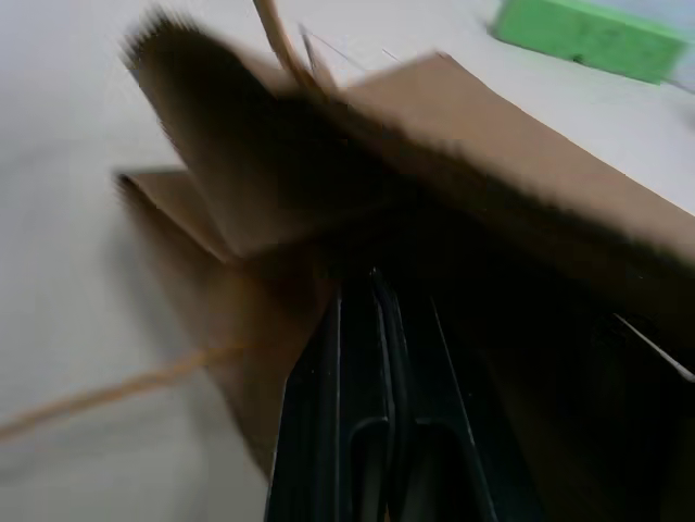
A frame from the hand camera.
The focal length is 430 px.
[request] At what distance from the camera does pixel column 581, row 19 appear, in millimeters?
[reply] 433mm, roughly.
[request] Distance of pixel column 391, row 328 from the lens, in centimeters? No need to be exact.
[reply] I'd say 7cm.
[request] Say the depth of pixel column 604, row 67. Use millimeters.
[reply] 475mm.
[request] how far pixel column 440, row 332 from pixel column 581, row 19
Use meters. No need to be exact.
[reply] ~0.50m
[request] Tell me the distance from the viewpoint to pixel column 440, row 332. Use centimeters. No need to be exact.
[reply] Maybe 7cm.
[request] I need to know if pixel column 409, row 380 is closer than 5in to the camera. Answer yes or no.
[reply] yes
